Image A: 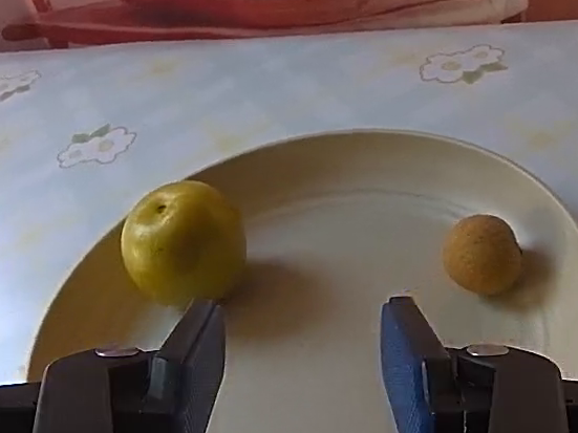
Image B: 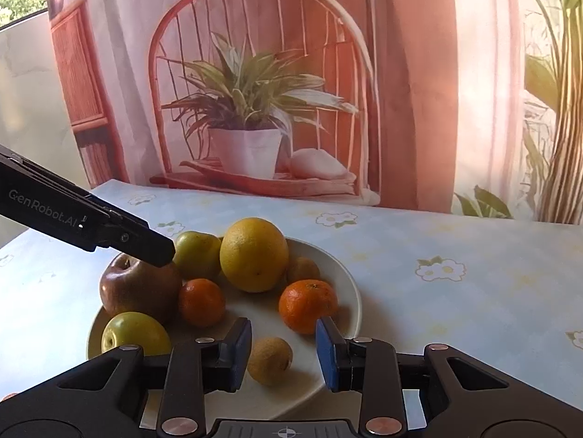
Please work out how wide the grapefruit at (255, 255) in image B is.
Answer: Probably around 2.2in.
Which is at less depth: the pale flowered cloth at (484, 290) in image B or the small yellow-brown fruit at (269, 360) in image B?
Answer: The small yellow-brown fruit is closer.
